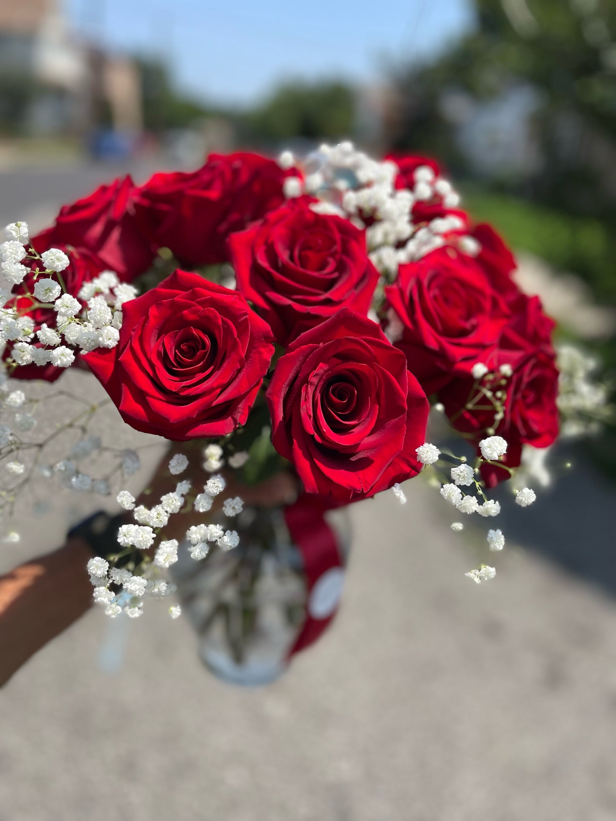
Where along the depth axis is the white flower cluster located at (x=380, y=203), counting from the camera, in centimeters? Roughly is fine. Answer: ~57 cm
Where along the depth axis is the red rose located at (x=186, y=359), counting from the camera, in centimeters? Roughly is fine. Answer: ~48 cm
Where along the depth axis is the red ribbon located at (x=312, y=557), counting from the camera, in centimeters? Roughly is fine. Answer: ~68 cm
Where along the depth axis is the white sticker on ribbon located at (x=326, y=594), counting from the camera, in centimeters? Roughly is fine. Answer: ~71 cm
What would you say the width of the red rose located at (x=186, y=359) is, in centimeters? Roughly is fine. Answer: ~9 cm
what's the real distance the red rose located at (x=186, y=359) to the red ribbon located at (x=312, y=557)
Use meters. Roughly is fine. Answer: ~0.25 m
